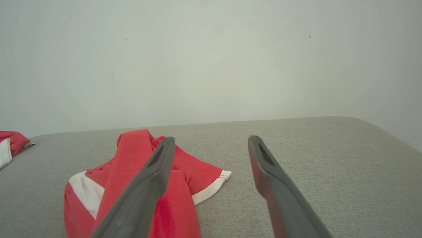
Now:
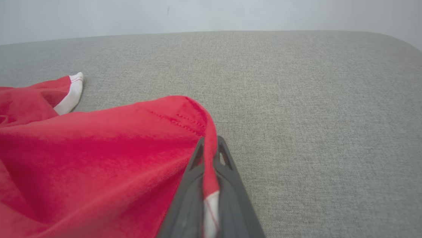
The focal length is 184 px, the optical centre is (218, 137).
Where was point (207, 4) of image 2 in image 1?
[222, 104]
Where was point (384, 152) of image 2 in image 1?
[344, 191]
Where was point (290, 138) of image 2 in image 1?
hidden
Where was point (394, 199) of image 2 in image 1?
[352, 215]
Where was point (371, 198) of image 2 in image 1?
[338, 215]
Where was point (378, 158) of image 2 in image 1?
[341, 194]
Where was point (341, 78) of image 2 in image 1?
[316, 149]
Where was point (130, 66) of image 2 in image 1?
[182, 148]
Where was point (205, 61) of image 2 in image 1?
[230, 143]
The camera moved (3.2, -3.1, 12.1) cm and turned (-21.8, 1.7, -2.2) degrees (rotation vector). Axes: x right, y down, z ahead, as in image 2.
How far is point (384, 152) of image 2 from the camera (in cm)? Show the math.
In image 1: (344, 191)
Lens distortion: small
With the camera's turn undone = (344, 191) rotated by (21.8, -1.7, 2.2) degrees = (331, 124)
Parallax in x = 331 - 384 = -53 px
Pixels from centre = 331 - 218 = 113 px
Depth = (focal length * move right - pixels from centre * move ahead) / parallax = (184 * 3.2 - 113 * 12.1) / (-53) = (588.8 - 1367.3) / (-53) = -778.5 / (-53) = 14.7 cm
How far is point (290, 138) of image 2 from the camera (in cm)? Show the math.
In image 1: hidden, so can't triangulate
Depth by eye ≈ 15.4 cm
